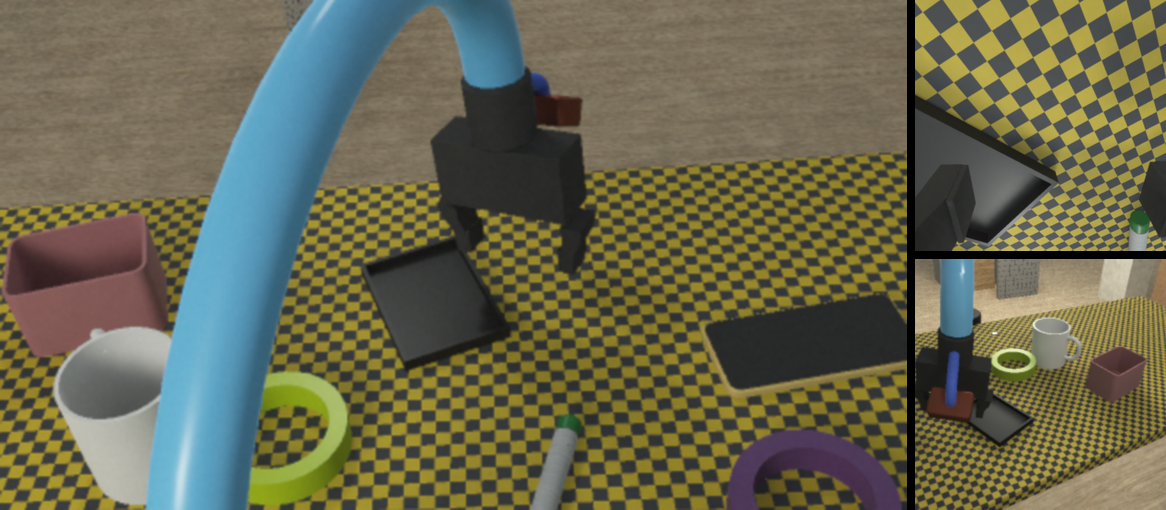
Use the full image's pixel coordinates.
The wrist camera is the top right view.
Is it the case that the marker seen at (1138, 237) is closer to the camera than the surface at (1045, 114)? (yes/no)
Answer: no
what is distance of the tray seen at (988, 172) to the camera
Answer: The distance between the lens and the tray seen at (988, 172) is 150mm.
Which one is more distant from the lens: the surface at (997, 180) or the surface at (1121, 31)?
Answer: Checking the surface at (997, 180) against the surface at (1121, 31), the farther from the camera turns out to be the surface at (997, 180).
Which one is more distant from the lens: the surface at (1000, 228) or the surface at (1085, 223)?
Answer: In this photo, of the surface at (1000, 228) and the surface at (1085, 223), the more distant one is the surface at (1085, 223).
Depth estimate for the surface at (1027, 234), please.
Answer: From the lens, the surface at (1027, 234) is about 201mm away.
